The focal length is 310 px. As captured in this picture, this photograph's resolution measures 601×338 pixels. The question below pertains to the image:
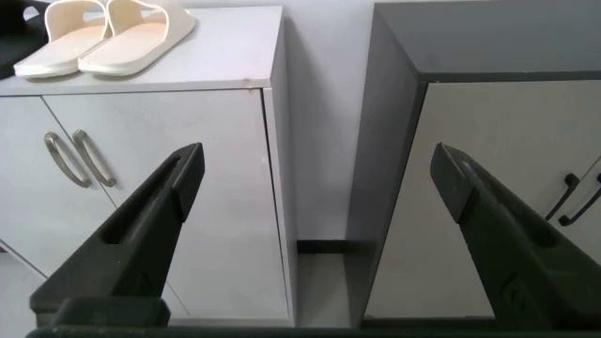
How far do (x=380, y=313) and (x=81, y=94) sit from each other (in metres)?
0.874

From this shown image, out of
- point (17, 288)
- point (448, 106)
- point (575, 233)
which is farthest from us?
point (17, 288)

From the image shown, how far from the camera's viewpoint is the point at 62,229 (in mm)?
700

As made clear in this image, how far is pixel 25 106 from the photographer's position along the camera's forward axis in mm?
440

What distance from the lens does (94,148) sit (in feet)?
1.645

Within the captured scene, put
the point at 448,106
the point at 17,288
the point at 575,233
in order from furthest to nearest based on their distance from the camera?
1. the point at 17,288
2. the point at 575,233
3. the point at 448,106

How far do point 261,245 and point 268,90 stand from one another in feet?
1.371

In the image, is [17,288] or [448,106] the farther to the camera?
[17,288]

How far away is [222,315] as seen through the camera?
95.8 cm

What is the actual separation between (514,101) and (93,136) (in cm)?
60.8

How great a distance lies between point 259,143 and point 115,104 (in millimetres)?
211

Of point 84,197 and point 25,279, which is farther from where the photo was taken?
point 25,279

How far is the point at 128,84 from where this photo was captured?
412 mm

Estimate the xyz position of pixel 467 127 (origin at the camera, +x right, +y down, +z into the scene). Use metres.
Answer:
(0.232, -0.056, 0.420)

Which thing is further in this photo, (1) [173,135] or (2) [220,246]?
(2) [220,246]

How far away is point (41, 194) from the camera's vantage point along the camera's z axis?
0.597 meters

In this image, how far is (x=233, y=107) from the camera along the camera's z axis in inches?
17.31

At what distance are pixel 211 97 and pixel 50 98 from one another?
0.227 meters

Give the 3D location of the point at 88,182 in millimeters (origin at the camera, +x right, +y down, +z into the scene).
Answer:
(-385, 26, 564)

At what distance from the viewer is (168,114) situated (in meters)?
0.448

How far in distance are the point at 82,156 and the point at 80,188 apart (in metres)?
0.111

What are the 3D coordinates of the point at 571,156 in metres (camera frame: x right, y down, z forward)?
(0.404, -0.018, 0.450)

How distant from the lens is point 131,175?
0.549 m
